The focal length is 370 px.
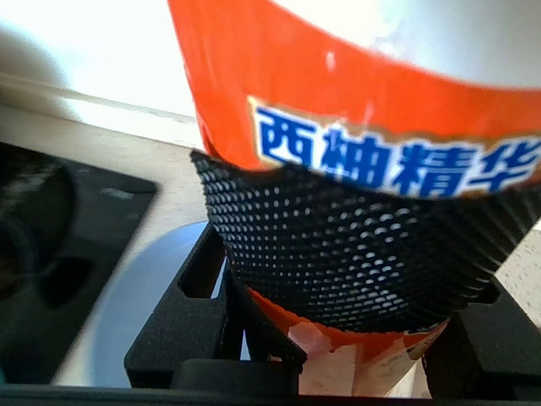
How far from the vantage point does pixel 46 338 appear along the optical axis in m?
0.329

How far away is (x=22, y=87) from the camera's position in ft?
1.490

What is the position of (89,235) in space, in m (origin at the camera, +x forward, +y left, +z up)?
(0.383, 0.184, -0.033)

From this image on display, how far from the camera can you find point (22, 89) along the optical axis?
1.489 ft

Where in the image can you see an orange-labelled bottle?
(382, 112)

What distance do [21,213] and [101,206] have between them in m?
0.087

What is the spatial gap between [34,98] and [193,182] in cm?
23.5

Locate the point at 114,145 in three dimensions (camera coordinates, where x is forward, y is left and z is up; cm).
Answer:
(44.7, 18.5, 6.9)

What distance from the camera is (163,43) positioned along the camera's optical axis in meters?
0.339

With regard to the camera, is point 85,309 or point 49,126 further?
point 49,126

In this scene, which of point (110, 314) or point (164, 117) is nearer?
point (110, 314)

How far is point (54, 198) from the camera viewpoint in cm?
41.4

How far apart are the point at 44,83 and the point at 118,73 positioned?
0.118m

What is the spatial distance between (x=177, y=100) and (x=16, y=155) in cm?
21.4

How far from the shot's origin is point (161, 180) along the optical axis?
16.12 inches

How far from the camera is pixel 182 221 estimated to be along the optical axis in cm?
37.6

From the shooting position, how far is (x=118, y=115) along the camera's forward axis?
43.7cm
